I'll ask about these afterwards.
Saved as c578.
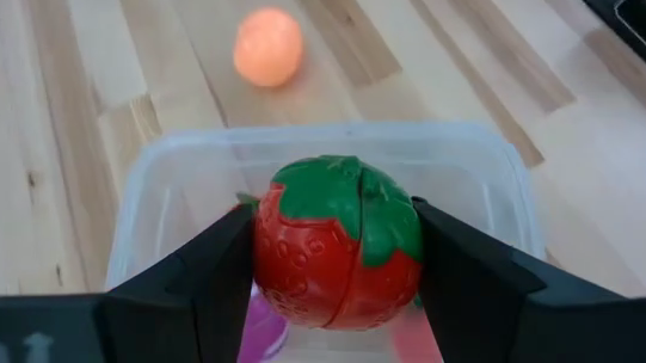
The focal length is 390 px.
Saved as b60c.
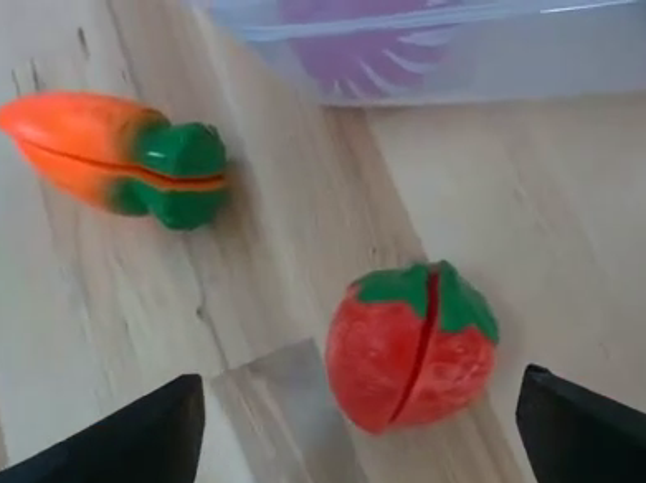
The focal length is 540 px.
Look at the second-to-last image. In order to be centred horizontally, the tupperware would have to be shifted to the right.
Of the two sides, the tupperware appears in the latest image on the right.
